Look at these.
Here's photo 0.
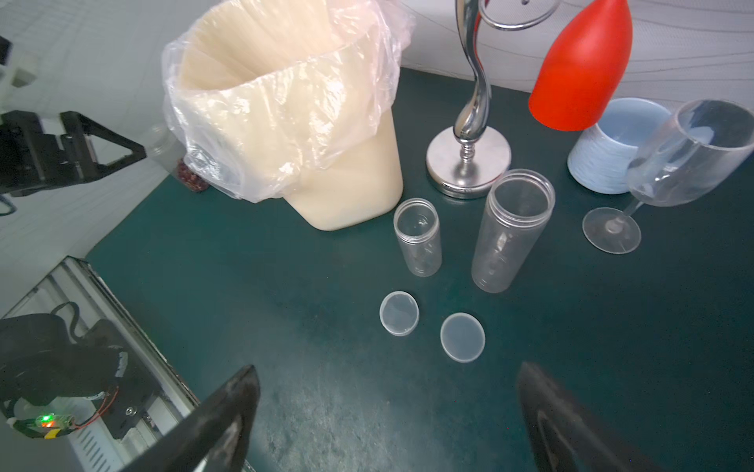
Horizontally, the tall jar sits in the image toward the right.
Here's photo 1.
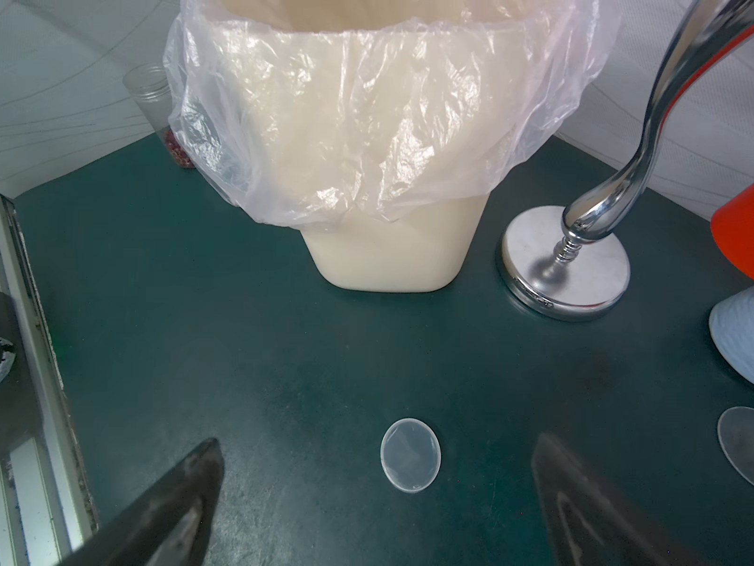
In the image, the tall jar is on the left.
